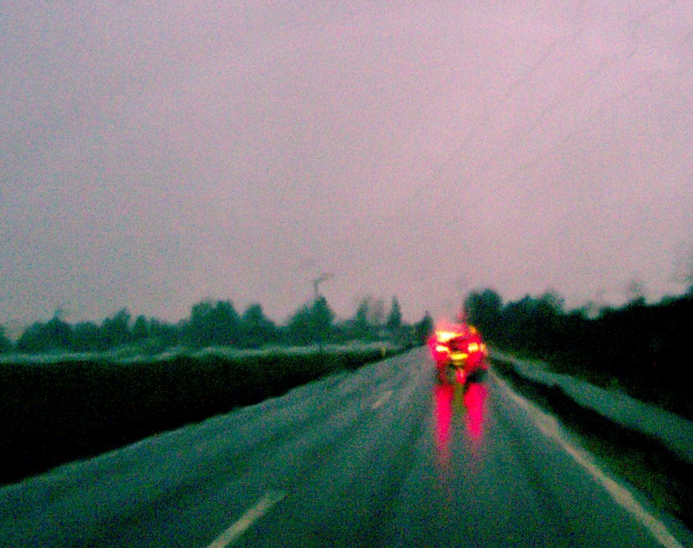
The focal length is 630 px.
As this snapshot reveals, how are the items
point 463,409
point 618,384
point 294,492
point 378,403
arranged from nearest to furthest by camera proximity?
point 294,492, point 378,403, point 618,384, point 463,409

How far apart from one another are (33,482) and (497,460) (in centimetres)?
572

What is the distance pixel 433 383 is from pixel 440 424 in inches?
57.0

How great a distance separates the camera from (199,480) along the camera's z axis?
24.4 feet

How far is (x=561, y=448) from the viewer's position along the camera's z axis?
27.8 feet

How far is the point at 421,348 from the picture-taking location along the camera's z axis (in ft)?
72.4

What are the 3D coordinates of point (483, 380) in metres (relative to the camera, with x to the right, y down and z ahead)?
(4.89, 3.62, 21.50)

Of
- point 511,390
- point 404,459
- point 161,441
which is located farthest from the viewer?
point 511,390

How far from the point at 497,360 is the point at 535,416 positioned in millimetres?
10152

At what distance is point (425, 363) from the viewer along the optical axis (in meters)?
22.0

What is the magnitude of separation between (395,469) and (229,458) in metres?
2.53

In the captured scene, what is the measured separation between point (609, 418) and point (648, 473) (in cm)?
461

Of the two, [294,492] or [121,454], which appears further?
[121,454]

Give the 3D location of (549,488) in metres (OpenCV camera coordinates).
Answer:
(2.04, 2.09, 5.95)

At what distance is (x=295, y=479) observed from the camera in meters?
6.88

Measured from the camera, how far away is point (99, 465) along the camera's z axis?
31.5 ft

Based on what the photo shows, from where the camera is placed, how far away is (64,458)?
10.9 meters

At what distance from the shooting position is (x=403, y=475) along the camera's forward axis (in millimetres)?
6925

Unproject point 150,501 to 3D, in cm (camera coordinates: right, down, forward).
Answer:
(-190, 225, 657)

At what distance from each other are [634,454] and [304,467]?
4422 millimetres

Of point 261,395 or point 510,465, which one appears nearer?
point 510,465

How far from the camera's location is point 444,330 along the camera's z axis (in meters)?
22.0

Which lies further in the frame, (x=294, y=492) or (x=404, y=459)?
(x=404, y=459)
